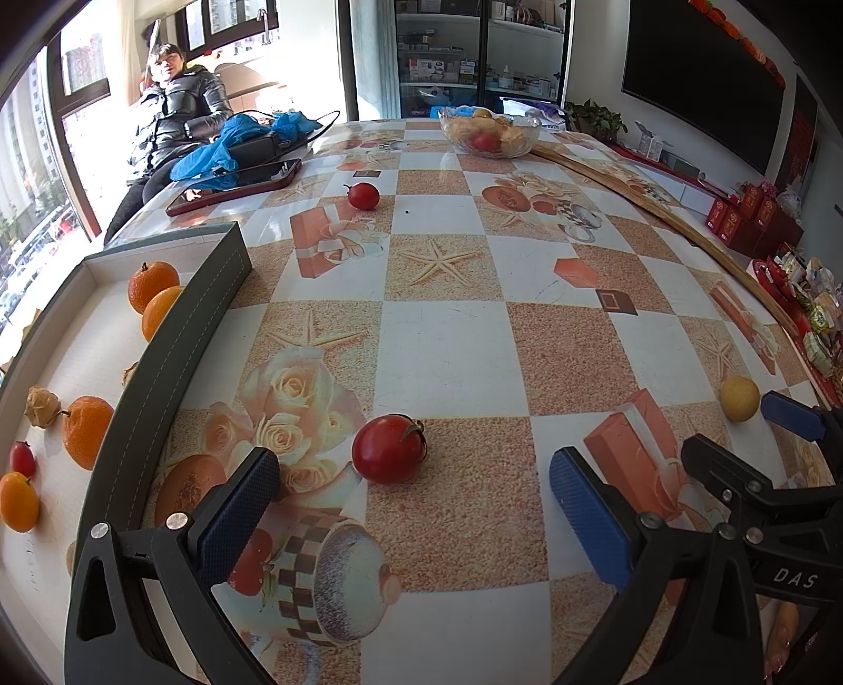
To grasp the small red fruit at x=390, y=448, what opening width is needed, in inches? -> 1.0 in
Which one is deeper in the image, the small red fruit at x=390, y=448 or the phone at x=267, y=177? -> the phone
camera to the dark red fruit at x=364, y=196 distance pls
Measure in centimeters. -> 21.4 cm
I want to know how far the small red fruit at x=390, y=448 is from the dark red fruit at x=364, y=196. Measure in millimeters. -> 189 mm
